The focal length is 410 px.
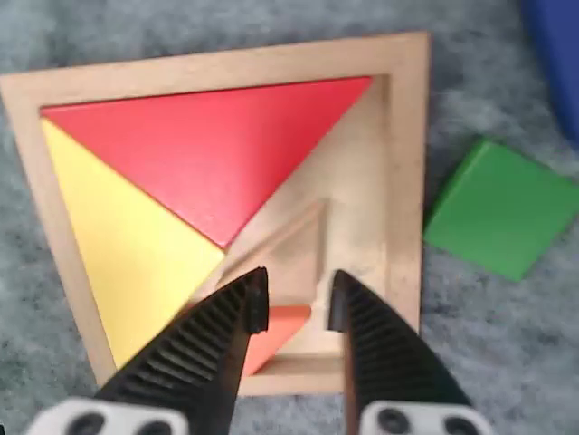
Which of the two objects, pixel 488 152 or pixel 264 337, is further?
pixel 264 337

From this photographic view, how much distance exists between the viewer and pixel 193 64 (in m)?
0.117

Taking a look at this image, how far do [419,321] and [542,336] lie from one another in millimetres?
44

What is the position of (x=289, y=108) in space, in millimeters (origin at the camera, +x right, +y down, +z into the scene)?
(1, -30, 119)

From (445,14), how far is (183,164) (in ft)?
0.285

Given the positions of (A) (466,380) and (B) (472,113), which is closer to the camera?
(B) (472,113)

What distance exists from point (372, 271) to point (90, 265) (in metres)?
0.100

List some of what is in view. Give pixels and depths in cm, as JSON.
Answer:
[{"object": "red triangle", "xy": [208, 145], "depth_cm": 12.5}, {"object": "yellow triangle", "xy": [118, 245], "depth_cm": 14.1}, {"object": "green square", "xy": [500, 207], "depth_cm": 12.5}]

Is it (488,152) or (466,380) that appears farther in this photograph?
(466,380)

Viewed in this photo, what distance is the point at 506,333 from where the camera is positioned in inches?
5.97

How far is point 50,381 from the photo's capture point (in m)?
0.185

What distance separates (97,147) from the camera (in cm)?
12.9

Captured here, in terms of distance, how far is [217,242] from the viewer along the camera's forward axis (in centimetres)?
13.7

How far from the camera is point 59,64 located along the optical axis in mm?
130

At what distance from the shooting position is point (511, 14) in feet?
0.368

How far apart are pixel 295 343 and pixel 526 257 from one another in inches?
3.41

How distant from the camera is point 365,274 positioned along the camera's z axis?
0.146 m

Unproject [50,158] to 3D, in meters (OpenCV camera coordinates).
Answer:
(-0.075, -0.017, 0.131)
